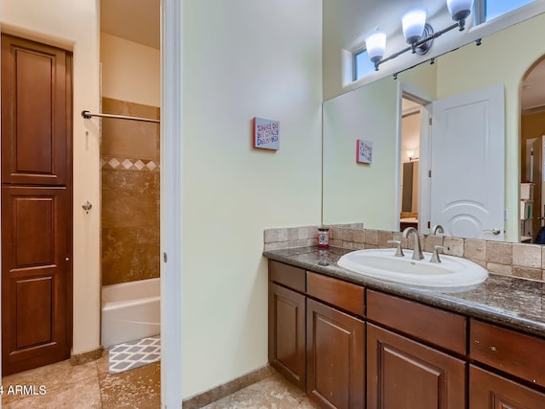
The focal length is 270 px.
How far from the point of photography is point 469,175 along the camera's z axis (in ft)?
4.65

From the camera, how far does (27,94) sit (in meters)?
1.93

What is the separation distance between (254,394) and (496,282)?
4.80ft

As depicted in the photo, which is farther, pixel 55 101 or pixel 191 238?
pixel 55 101

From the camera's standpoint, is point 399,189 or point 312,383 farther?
point 399,189

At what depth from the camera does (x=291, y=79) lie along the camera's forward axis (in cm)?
197

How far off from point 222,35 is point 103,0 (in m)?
1.47

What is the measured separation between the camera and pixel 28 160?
6.37 feet

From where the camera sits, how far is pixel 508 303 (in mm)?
880

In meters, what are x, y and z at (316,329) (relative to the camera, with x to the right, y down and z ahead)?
(0.24, 0.68, 1.48)

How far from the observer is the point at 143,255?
9.45 ft

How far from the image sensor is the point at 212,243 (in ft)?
5.34

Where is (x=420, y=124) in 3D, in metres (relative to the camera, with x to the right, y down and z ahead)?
(0.92, -0.49, 1.65)

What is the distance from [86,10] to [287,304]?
2.50m

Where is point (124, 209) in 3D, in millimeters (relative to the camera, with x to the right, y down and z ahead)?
(-1475, 47, 2789)

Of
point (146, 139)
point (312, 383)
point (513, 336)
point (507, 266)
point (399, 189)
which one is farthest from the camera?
point (146, 139)

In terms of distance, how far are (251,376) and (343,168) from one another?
62.3 inches

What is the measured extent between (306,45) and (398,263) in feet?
5.52

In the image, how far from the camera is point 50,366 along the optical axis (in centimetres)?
200

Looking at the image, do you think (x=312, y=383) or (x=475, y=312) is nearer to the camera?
(x=475, y=312)

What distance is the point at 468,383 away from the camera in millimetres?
889

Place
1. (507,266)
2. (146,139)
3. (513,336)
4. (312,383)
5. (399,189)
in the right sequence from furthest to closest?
(146,139) → (399,189) → (312,383) → (507,266) → (513,336)

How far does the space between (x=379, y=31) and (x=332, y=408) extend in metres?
2.29
